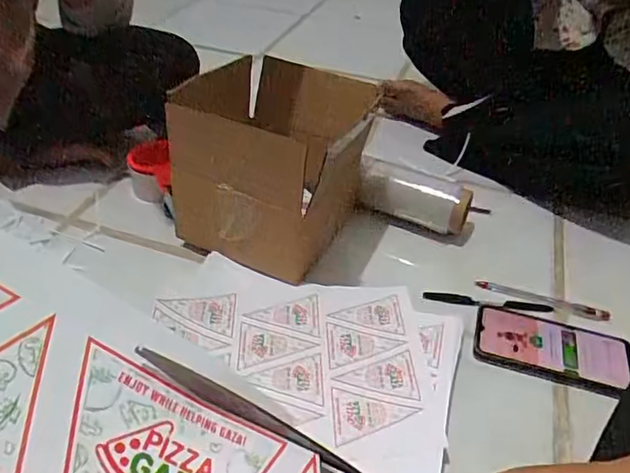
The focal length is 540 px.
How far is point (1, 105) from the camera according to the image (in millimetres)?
733

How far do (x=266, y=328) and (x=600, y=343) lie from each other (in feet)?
1.19

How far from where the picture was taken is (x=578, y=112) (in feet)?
2.74

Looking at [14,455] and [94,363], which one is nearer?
[14,455]

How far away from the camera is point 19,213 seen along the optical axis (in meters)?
0.72

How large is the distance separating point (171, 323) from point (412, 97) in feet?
1.89

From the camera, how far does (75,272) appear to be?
63.9 cm

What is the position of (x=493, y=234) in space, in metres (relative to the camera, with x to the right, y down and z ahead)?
(0.254, -0.003, 0.767)

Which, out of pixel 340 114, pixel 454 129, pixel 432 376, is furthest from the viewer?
pixel 454 129

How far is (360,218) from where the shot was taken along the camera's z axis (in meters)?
0.73

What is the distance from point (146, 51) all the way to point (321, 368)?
514 millimetres

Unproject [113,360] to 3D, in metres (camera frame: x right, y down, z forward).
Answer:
(-0.053, 0.033, 0.142)

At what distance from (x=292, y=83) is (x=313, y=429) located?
419 millimetres

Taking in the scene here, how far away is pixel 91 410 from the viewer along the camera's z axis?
0.13 m

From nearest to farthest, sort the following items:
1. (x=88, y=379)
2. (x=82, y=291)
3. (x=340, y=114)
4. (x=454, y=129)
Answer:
(x=88, y=379), (x=82, y=291), (x=340, y=114), (x=454, y=129)

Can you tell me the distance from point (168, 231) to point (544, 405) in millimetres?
483

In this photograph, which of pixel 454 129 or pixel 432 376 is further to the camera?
pixel 454 129

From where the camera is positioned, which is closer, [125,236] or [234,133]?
[234,133]

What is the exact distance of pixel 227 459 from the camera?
0.14m

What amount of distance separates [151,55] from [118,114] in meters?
0.10

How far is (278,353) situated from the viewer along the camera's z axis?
555 mm

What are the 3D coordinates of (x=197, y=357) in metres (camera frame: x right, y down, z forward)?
(-0.118, 0.121, 0.538)

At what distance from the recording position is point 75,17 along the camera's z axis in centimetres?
72.4
